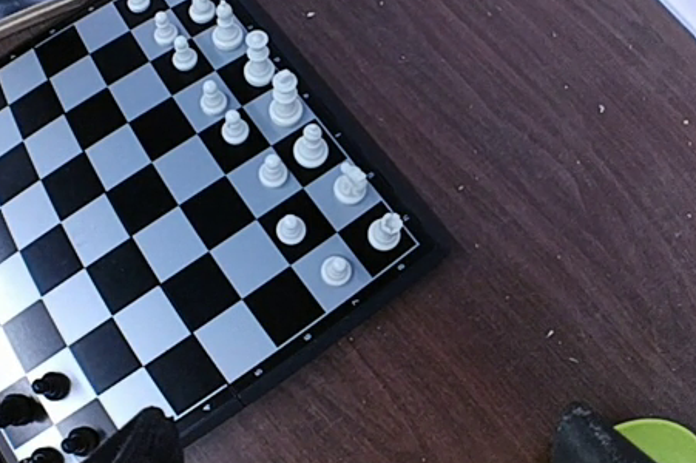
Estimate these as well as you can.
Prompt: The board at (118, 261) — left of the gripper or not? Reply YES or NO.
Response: YES

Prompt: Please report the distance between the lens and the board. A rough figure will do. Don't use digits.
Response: Two hundred sixty-one millimetres

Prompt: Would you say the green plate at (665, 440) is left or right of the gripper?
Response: Right

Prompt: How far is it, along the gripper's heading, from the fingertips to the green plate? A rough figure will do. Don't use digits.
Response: One hundred one millimetres

